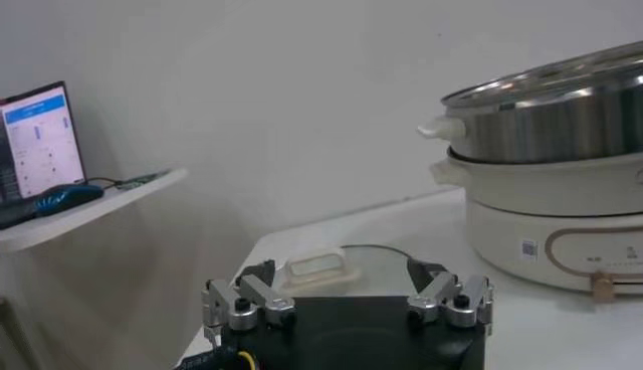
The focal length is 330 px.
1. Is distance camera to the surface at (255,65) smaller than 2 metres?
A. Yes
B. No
A
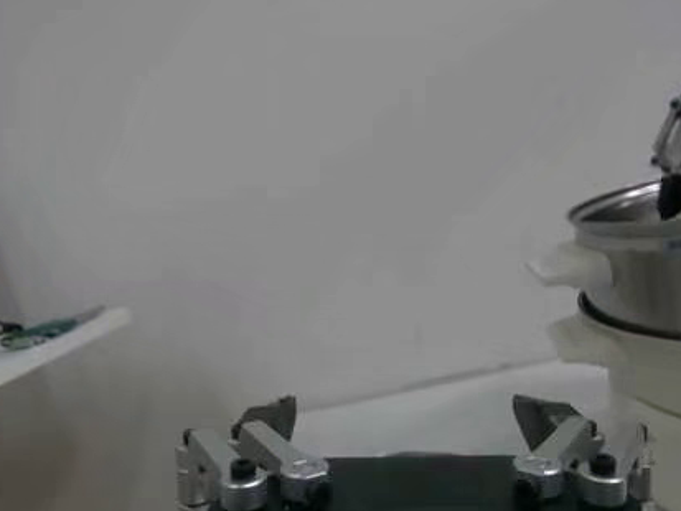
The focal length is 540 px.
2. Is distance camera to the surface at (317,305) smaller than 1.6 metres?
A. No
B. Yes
B
